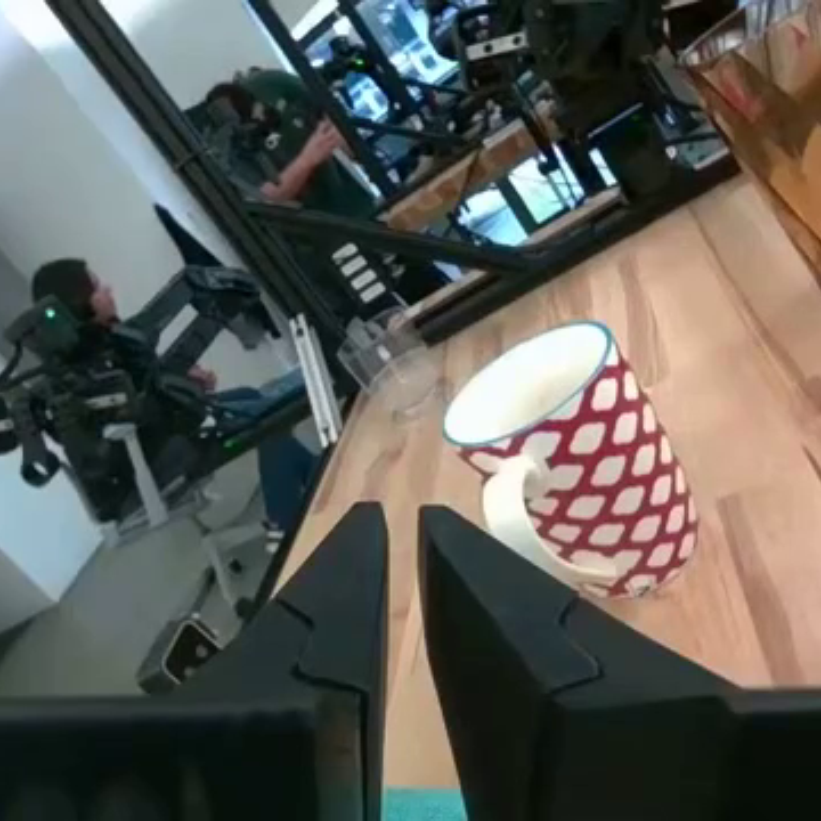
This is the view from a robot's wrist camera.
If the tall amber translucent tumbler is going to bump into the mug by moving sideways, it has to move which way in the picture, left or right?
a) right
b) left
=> b
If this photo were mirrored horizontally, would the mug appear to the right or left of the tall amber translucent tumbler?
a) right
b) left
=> a
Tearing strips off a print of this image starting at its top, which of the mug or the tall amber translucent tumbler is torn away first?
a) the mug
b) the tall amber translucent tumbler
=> b
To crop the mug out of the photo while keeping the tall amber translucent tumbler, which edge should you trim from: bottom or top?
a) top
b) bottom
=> b
